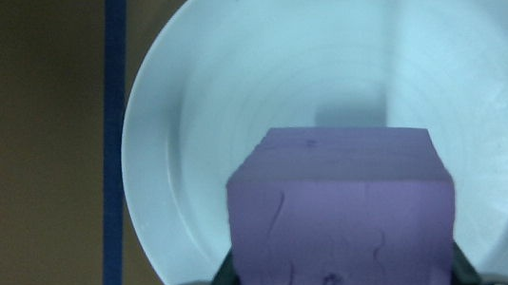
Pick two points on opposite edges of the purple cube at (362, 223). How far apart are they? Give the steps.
True span ~ 5.9 cm
Opposite edges: (229, 223), (453, 223)
Span in the image = 453 - 229 = 224 px
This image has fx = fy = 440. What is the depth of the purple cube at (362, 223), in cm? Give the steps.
Depth = focal length * true span / span in the image = 440 * 5.9 / 224 = 11.6 cm
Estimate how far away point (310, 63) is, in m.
0.191
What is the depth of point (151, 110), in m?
0.192
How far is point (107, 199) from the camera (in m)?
0.212
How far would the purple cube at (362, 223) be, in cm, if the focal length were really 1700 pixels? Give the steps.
Depth = focal length * true span / span in the image = 1700 * 5.9 / 224 = 44.8 cm
